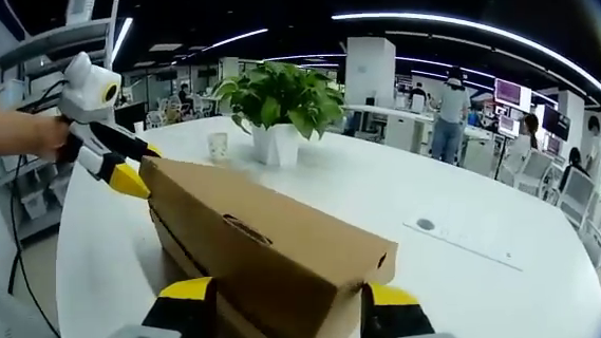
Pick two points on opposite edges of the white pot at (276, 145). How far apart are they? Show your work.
Physical span ≈ 13.5 cm
Opposite edges: (253, 146), (298, 144)
Apparent span = √((298 - 253)² + (146 - 144)²) = 45 px
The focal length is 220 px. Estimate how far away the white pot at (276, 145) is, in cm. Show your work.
Depth = focal length · physical span / apparent span = 220 · 13.5 / 45 = 66.0 cm
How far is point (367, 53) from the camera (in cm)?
458.4
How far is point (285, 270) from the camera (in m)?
0.09
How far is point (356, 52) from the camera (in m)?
4.71
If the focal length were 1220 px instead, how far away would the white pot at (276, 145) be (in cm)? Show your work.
Depth = focal length · physical span / apparent span = 1220 · 13.5 / 45 = 366.0 cm
